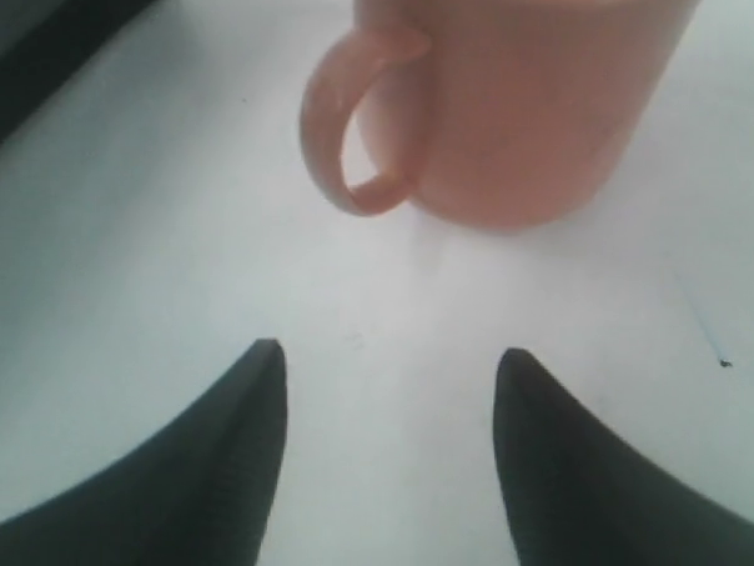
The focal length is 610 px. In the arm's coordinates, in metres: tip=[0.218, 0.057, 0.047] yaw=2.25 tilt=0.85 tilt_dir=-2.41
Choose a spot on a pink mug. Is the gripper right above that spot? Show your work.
Pink mug: at (536, 90)
Spot straight below the gripper: (411, 462)
Error right in the picture ≈ 0.029 m
Error up in the picture ≈ 0.066 m
Picture right, in the arm's axes = (cos(yaw), sin(yaw)) = (cos(2.25), sin(2.25)) = (-0.628, 0.778)
Picture up, in the arm's axes = (-sin(yaw), cos(yaw)) = (-0.778, -0.628)
Move = error right × picture right + error up × picture up = 0.029 × (-0.628, 0.778) + 0.066 × (-0.778, -0.628) = (-0.070, -0.019) m
Target = tip + move = (0.218, 0.057) + (-0.070, -0.019) = (0.148, 0.038) m
Length of the move = √((-0.070)² + (-0.019)²) = 0.073 m
Lined up (within 0.02 m)? 0.073 ≥ 0.02, so no
